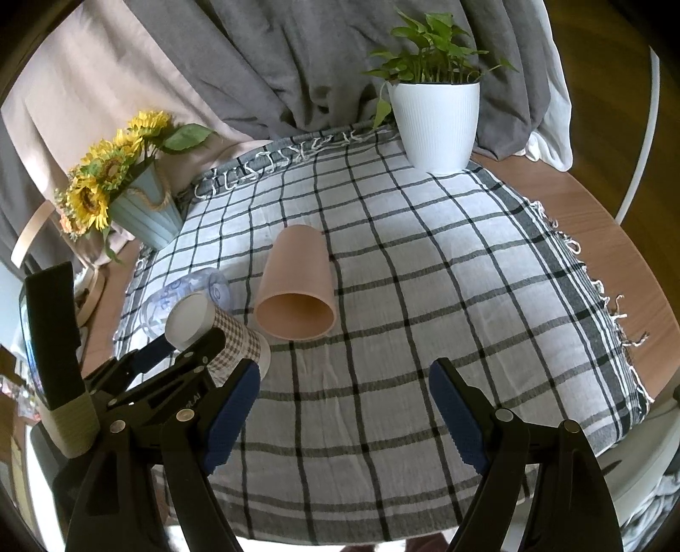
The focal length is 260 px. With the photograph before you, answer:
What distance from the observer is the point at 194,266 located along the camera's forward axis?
37.8 cm

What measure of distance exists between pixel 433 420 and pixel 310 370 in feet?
0.394

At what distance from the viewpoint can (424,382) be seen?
20.7 centimetres

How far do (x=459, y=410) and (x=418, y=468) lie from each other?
0.441ft

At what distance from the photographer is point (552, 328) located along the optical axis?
0.645ft

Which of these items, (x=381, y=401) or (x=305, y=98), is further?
(x=305, y=98)

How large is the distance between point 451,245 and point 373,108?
1.207 ft

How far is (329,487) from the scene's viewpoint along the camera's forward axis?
17.1cm

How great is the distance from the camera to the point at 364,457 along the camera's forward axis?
182 mm

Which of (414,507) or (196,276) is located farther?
(196,276)

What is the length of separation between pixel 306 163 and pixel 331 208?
173mm

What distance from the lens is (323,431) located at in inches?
7.94

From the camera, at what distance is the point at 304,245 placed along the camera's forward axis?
0.819ft

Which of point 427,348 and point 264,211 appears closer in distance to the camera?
point 427,348

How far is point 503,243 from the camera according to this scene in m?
0.266

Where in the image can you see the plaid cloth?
(404, 297)

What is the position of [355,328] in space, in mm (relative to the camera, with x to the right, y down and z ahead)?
(11, 36, 253)

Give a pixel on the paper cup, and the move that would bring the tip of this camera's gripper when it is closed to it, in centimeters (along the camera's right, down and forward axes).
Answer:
(237, 342), offset (-9.3, 0.8, 8.3)

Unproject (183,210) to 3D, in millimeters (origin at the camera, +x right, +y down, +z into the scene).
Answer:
(-363, -183, 492)
